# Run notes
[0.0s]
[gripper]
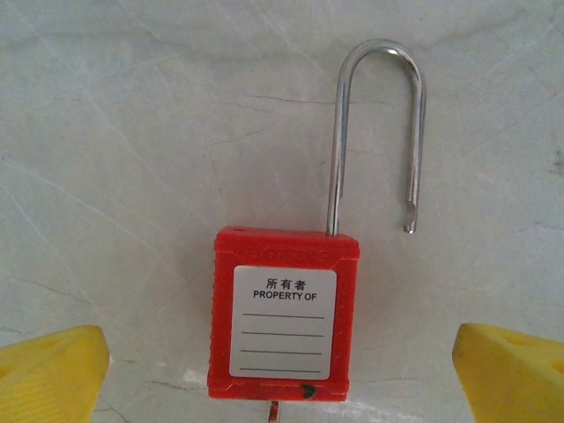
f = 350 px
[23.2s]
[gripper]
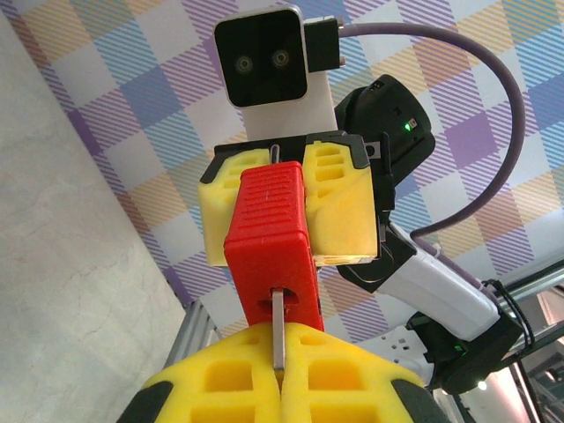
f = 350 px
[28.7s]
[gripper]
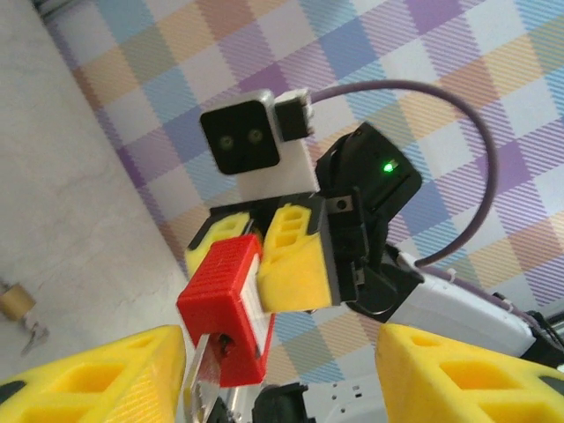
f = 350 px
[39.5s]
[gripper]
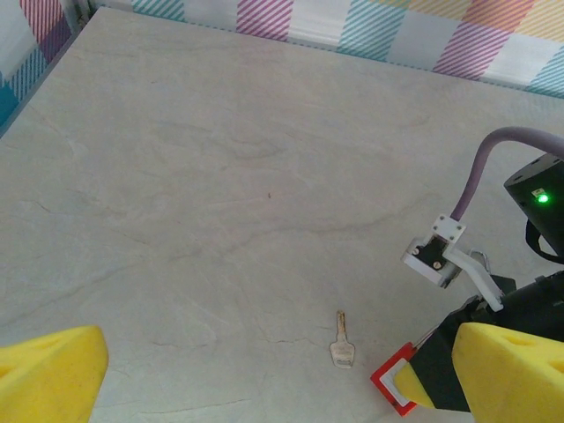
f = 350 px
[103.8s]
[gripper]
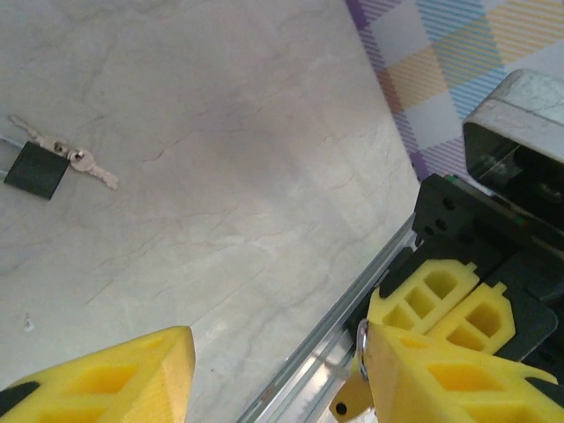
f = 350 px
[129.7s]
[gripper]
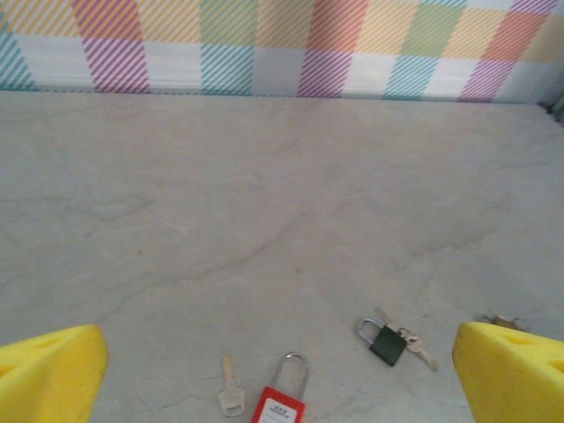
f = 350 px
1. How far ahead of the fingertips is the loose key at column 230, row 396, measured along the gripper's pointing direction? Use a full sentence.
The forward distance from the fingertips along the approach axis to the loose key at column 230, row 396 is 136 mm.
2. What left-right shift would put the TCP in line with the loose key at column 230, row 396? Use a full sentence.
To line the gripper up with the loose key at column 230, row 396, it needs to move 42 mm left.
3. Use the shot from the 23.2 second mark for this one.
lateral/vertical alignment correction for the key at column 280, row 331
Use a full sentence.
The in-plane displacement between the gripper axis and the key at column 280, row 331 amounts to 0 mm left and 16 mm up.
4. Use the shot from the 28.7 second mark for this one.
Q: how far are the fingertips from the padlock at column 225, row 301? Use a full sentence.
From the end effector fingertips to the padlock at column 225, row 301 it is 24 mm.
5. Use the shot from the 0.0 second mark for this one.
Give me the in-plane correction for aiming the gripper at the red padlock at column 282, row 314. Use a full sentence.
Pointing the fingers straight at the red padlock at column 282, row 314 calls for a shift of 1 mm right and 8 mm up.
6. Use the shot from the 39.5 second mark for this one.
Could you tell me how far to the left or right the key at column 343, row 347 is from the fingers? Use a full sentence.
The sideways correction needed to align the end effector with the key at column 343, row 347 is 62 mm right.
